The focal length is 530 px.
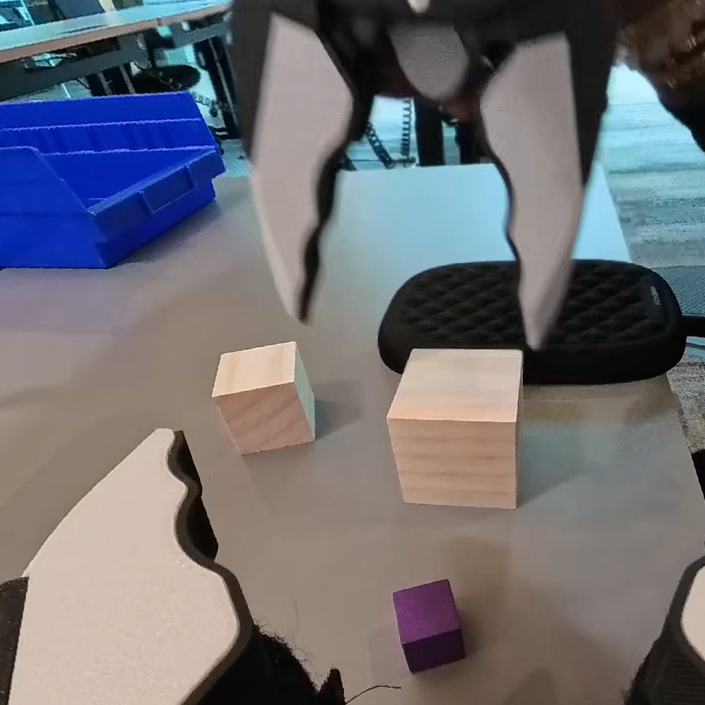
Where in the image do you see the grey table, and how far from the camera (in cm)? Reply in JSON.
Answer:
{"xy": [28, 389], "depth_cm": 38.9}

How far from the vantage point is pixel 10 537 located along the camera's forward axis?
0.271 meters

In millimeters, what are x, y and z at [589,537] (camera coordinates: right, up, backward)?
(98, -76, -195)

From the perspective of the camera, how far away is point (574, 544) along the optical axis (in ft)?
0.636

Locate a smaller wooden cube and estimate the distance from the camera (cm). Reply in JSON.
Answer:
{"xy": [266, 396], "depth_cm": 26.9}

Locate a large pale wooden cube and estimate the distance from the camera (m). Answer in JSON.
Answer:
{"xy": [455, 437], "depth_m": 0.203}

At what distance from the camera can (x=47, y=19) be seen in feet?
18.990

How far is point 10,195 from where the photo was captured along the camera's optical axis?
1.740 feet

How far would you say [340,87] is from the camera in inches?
6.98

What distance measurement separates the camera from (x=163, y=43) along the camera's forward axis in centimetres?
334.2

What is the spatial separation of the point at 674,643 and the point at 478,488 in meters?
0.161

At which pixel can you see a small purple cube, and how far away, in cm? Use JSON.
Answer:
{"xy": [427, 627], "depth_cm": 16.0}

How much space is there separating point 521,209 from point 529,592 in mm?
136

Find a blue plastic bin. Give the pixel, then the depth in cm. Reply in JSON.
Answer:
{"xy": [21, 189], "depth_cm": 52.1}

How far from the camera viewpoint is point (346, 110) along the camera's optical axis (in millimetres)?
179

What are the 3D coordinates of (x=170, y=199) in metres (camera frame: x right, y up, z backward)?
(-0.165, 0.140, -0.603)

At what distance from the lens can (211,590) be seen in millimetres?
78
